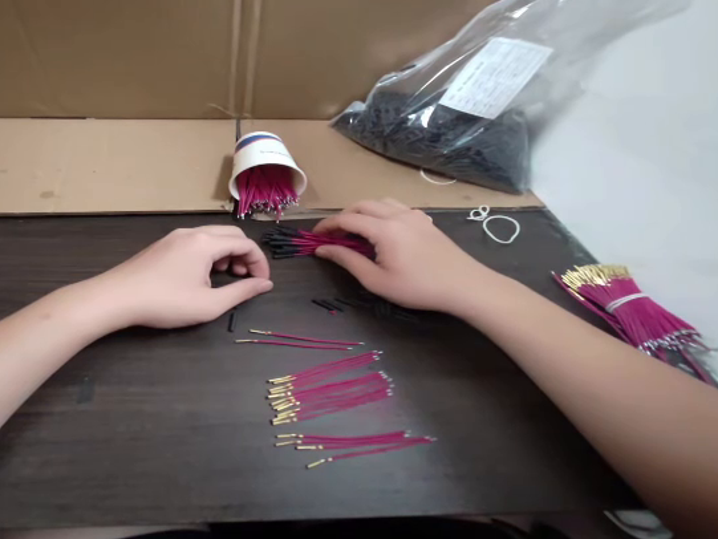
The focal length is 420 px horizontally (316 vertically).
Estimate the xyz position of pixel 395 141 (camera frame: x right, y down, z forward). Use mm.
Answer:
(38, -185, 470)

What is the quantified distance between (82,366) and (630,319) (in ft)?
1.451

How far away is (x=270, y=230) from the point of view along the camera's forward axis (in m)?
0.400

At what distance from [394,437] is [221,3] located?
499 mm

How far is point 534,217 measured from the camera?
0.528 m

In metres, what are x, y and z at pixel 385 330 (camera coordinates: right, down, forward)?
(0.018, 0.064, 0.371)

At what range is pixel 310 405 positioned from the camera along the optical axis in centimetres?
31.2

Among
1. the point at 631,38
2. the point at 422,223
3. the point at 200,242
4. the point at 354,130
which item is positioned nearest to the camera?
the point at 200,242

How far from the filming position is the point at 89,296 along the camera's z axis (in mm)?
254

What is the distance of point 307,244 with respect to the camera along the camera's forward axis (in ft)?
1.307

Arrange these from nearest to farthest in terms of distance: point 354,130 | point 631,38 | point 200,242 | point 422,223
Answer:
point 200,242
point 422,223
point 631,38
point 354,130

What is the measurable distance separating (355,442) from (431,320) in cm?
13.9

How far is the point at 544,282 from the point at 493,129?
202 millimetres

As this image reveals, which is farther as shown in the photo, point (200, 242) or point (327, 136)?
point (327, 136)

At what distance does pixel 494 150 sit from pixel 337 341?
30.8 centimetres

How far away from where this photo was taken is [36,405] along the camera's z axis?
0.259 m

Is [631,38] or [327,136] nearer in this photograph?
[631,38]

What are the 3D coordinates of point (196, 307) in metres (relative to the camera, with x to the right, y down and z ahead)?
(-0.116, 0.037, 0.291)

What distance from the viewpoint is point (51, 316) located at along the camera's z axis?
0.236m

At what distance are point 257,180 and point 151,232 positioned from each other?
0.416 ft

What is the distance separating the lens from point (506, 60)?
15.40 inches

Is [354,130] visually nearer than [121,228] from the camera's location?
No

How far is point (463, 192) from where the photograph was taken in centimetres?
51.5
